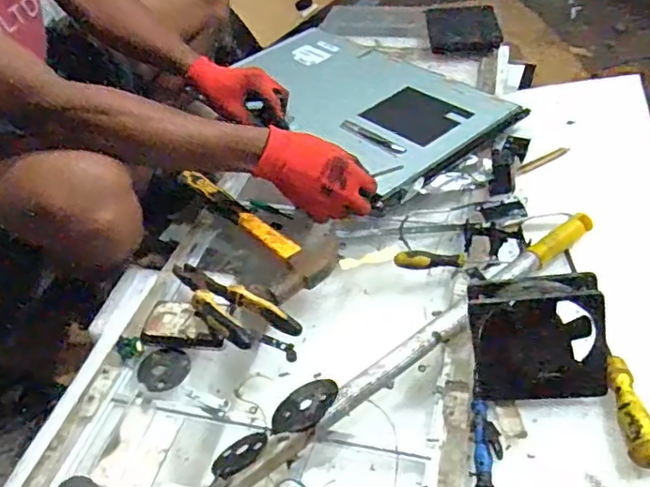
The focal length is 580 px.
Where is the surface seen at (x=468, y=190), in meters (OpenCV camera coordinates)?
(0.205, -0.075, 0.824)

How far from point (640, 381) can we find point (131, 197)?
1.954ft

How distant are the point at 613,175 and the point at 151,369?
64.3cm

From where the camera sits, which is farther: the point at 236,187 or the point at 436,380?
the point at 236,187

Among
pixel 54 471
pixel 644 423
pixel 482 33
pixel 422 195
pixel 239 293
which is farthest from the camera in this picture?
pixel 482 33

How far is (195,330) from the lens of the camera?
0.64 m

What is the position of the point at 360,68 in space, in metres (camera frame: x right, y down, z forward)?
(0.066, -0.328, 1.086)

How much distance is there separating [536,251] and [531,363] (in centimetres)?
15.7

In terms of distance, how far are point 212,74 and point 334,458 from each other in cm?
64.0

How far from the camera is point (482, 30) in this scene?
3.792 feet

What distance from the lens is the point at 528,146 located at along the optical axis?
2.927 ft

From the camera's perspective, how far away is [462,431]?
1.807 ft

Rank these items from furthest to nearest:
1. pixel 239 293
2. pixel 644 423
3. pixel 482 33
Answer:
pixel 482 33, pixel 239 293, pixel 644 423

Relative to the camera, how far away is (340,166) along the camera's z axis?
72.9cm

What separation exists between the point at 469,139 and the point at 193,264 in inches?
17.67

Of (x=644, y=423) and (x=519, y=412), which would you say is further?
(x=519, y=412)

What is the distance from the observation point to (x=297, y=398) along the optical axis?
569 mm

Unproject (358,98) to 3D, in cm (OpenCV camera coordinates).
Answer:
(5.8, -25.1, 100.7)

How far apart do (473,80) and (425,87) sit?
4.95 inches

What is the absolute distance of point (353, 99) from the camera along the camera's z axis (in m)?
1.00

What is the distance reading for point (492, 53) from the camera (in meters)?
1.15

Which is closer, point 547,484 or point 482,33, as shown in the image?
point 547,484

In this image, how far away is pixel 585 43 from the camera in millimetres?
1666
